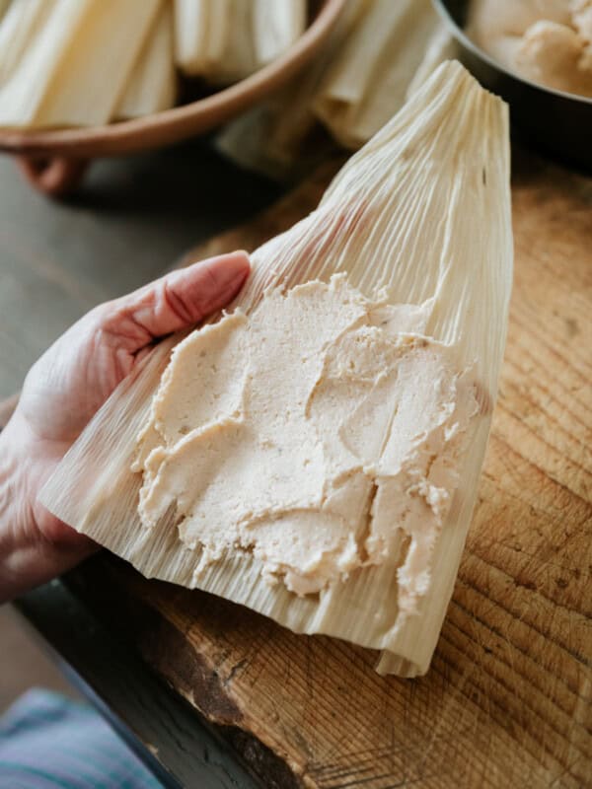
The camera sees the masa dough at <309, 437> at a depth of 35.7 centimetres.
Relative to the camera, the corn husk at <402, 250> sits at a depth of 38.2 centimetres.
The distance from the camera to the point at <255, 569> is 35.1 centimetres.
